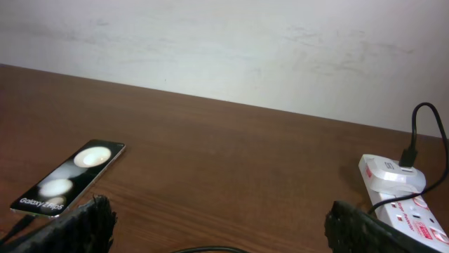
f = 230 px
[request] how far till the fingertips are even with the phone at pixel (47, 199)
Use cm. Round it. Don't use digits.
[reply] sixteen centimetres
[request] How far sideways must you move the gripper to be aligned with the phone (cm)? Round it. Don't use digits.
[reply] left: twenty-four centimetres
